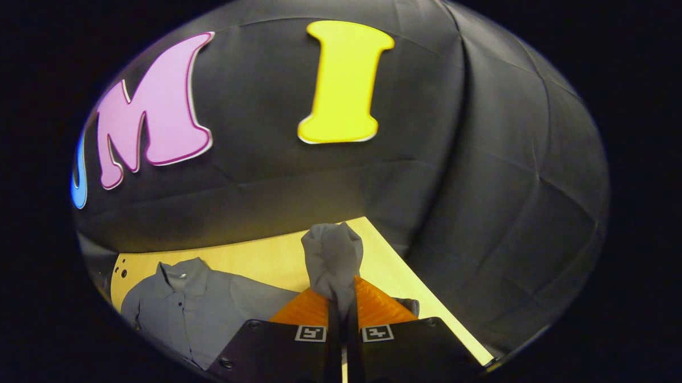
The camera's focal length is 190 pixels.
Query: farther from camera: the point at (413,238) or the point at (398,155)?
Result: For the point at (413,238) versus the point at (398,155), the deeper object is the point at (413,238).
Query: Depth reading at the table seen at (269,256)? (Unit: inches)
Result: The distance between the lens and the table seen at (269,256) is 16.6 inches.
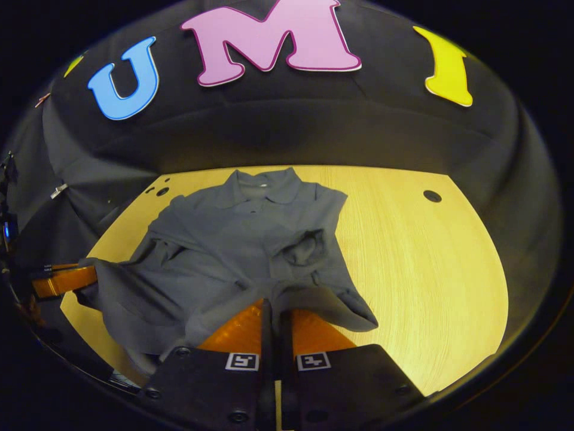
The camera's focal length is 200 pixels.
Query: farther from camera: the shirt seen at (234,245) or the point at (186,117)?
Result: For the shirt seen at (234,245) versus the point at (186,117), the deeper object is the point at (186,117).
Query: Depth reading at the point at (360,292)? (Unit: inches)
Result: The distance between the lens and the point at (360,292) is 9.9 inches.
